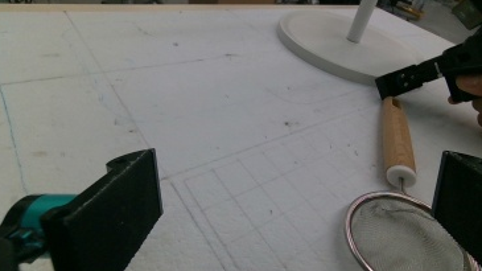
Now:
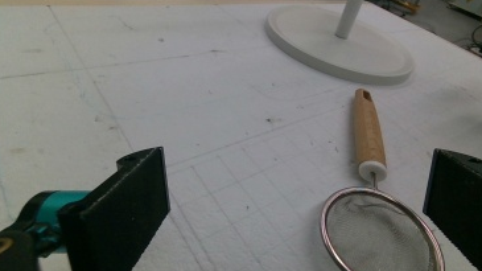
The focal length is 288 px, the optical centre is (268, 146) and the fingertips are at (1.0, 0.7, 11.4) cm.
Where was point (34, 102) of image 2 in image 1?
[54, 105]
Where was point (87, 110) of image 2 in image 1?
[106, 113]
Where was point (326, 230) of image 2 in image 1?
[351, 234]
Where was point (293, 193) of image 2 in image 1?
[316, 197]
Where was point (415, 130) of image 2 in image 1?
[433, 133]
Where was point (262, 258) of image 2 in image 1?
[288, 263]
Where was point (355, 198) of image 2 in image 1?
[382, 203]
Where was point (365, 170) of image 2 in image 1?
[393, 175]
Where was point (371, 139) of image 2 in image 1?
[399, 144]
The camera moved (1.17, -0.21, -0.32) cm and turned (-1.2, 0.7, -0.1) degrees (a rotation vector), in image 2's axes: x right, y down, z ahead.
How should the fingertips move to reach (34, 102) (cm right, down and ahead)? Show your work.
In image 1: (54, 105)
Lens distortion: small
Without the rotation = (54, 105) rotated by (1.2, -0.7, 0.1) degrees = (48, 98)
Disparity in x = 48 − 34 = 14 px
Pixels from centre = 48 − 268 = -220 px
Depth = (focal length × move right − pixels from centre × move ahead) ÷ disparity = (288 × 1.17 − (-220) × (-0.32)) ÷ 14 = (336.96 − 70.4) ÷ 14 = 266.56 ÷ 14 = 19.0 cm
Right of the camera ≈ -15.6 cm
Down from the camera ≈ -3.0 cm
Offset = (right, down, depth) − fingertips = (-15.6, -3.0, 19.0) − (1.0, 0.7, 11.4) = (-16.6, -3.7, 7.6) cm
Between the fingers? no
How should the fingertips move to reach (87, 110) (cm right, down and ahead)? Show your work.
In image 1: (106, 113)
Lens distortion: small
Without the rotation = (106, 113) rotated by (1.2, -0.7, 0.1) degrees = (101, 106)
Disparity in x = 101 − 87 = 14 px
Pixels from centre = 101 − 268 = -167 px
Depth = (focal length × move right − pixels from centre × move ahead) ÷ disparity = (288 × 1.17 − (-167) × (-0.32)) ÷ 14 = (336.96 − 53.44) ÷ 14 = 283.52 ÷ 14 = 20.3 cm
Right of the camera ≈ -12.9 cm
Down from the camera ≈ -2.6 cm
Offset = (right, down, depth) − fingertips = (-12.9, -2.6, 20.3) − (1.0, 0.7, 11.4) = (-13.9, -3.3, 8.9) cm
Between the fingers? no
